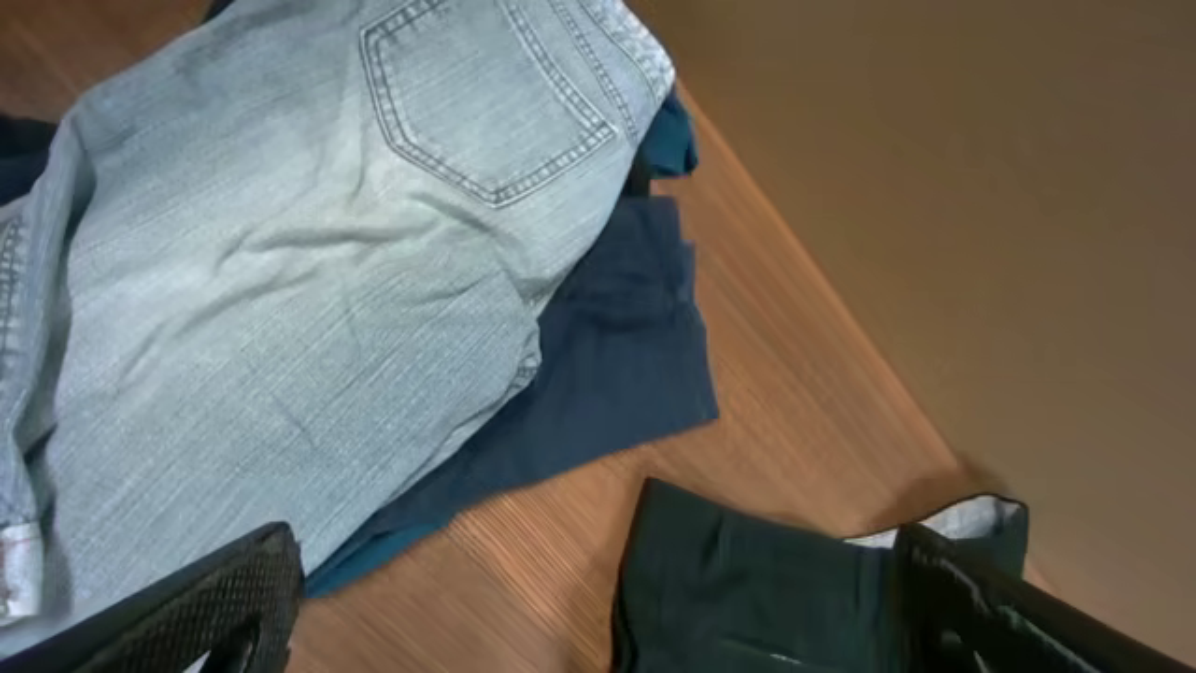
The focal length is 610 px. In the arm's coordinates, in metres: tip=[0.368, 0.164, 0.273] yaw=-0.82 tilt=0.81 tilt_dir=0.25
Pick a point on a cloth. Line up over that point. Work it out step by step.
Cloth: at (750, 595)
Spot straight below the gripper: (382, 501)
Gap right in the image ≈ 0.266 m
Gap up in the image ≈ -0.068 m
Image right, in the arm's axes = (cos(yaw), sin(yaw)) = (cos(-0.82), sin(-0.82)) = (0.682, -0.731)
Image up, in the arm's axes = (-sin(yaw), cos(yaw)) = (0.731, 0.682)
Move = gap right × image right + gap up × image up = 0.266 × (0.682, -0.731) + (-0.068) × (0.731, 0.682) = (0.132, -0.241) m
New position = tip + move = (0.368, 0.164) + (0.132, -0.241) = (0.500, -0.077) m
Distance to move = √(0.132² + (-0.241)²) = 0.275 m
Already lined up (within 0.02 m)? 0.275 ≥ 0.02, so no
